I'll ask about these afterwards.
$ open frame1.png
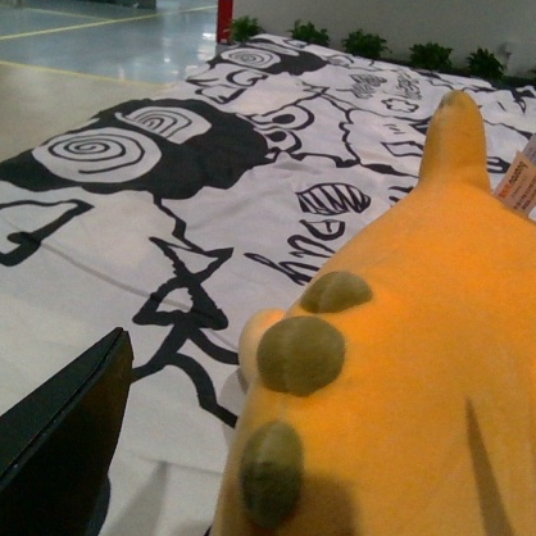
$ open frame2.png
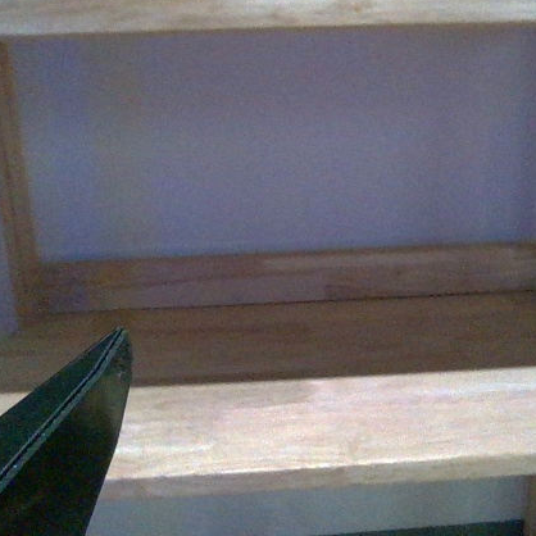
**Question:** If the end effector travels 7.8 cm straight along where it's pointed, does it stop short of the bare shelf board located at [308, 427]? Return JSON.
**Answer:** {"result": true}

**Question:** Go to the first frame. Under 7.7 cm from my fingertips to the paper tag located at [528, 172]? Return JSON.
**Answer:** {"result": false}

